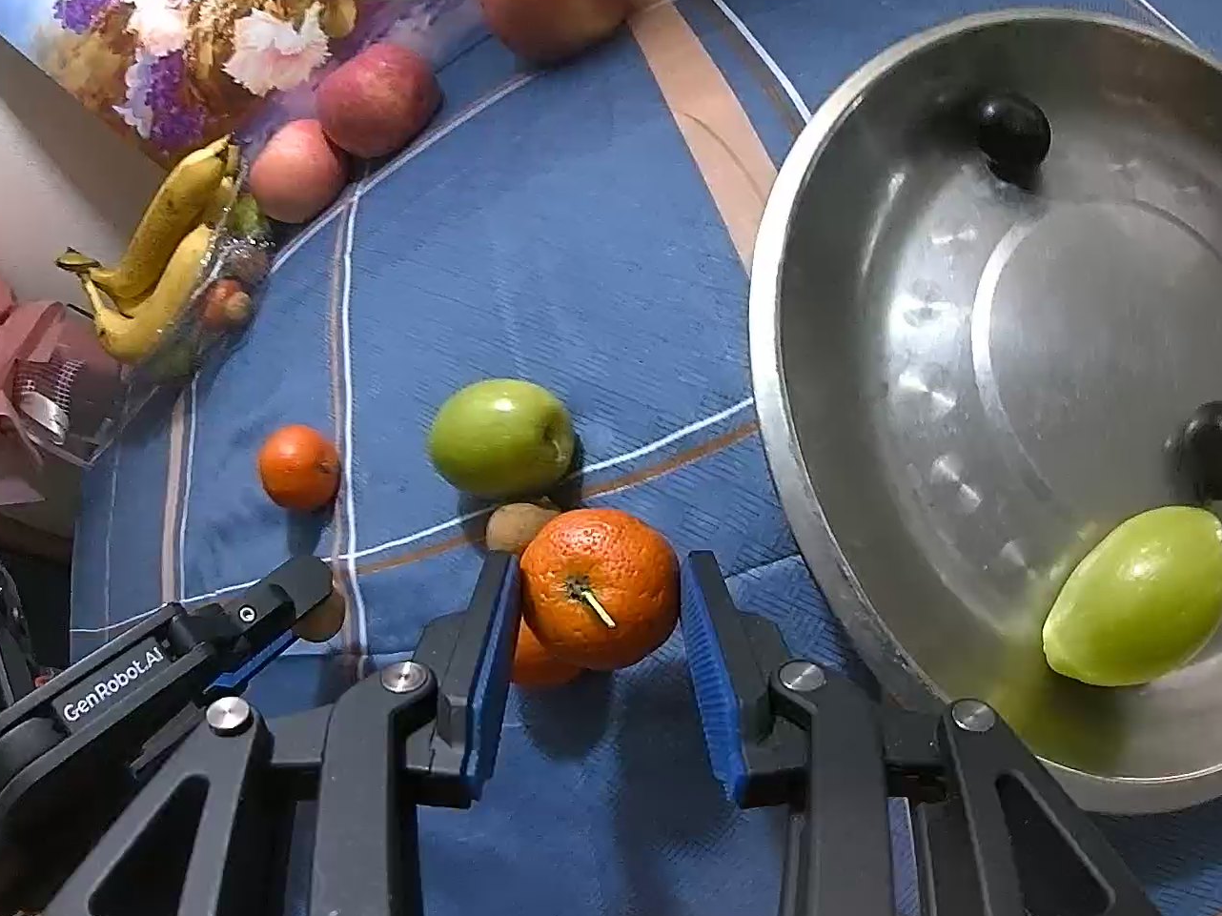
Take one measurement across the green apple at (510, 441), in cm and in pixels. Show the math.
Physical size ≈ 4.9 cm
Edges: (427, 441), (577, 441)
Size in the image = 577 - 427 = 150 px
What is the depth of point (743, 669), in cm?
8.1
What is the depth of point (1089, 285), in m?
0.124
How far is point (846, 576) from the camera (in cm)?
11.4
